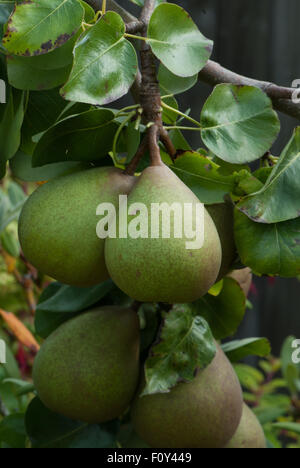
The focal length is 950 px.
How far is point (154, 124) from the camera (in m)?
0.654
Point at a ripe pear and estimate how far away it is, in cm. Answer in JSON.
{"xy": [161, 253], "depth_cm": 59.4}
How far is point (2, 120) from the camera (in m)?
0.684
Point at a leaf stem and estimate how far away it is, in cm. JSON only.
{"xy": [181, 114], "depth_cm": 68.3}
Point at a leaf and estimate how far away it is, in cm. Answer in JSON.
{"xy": [102, 64], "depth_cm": 61.8}
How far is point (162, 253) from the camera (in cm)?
59.4
